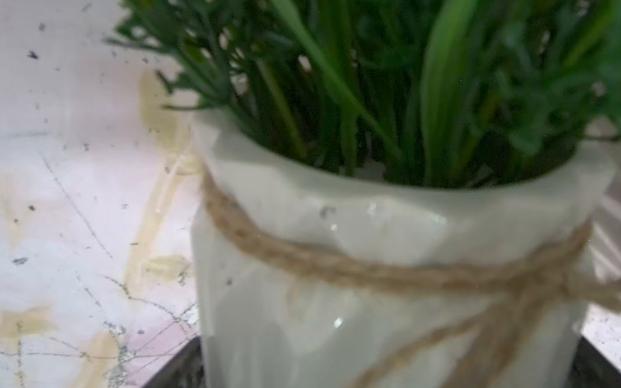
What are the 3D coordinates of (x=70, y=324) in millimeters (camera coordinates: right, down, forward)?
(-89, 45, 181)

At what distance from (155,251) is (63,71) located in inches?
2.55

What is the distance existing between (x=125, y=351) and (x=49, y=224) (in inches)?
2.30

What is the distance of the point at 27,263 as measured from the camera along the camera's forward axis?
169 mm

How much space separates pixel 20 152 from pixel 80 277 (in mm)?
48

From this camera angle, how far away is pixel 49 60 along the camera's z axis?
13.3 centimetres

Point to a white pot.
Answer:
(366, 237)

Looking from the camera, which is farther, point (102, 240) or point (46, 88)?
point (102, 240)

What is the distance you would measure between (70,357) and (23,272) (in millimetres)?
40

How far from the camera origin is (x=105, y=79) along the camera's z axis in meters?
0.13

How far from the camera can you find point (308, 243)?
66mm

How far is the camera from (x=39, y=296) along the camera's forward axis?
0.576 feet

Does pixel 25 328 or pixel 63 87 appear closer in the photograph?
pixel 63 87

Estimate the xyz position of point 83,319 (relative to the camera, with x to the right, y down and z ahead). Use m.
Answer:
(-0.084, 0.043, 0.180)

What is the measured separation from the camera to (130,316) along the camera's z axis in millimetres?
177

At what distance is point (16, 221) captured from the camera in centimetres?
16.1

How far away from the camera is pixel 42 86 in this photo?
0.14 m

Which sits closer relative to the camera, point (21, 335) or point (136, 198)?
point (136, 198)
